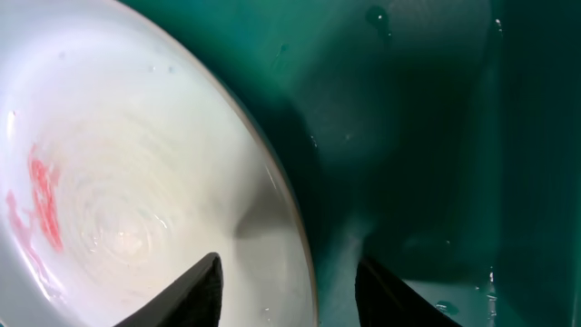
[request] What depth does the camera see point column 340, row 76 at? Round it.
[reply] 8 centimetres
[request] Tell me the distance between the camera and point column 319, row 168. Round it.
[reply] 9 centimetres
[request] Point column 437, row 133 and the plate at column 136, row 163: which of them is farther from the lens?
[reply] the plate at column 136, row 163
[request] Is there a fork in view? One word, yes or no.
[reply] No
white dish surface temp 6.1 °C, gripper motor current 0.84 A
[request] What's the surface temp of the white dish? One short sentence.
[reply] The white dish's surface is at 6.1 °C.
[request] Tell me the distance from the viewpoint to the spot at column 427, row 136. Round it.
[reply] 8 centimetres
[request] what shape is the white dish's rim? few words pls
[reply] Curved, like a circle
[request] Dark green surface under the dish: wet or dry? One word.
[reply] Wet
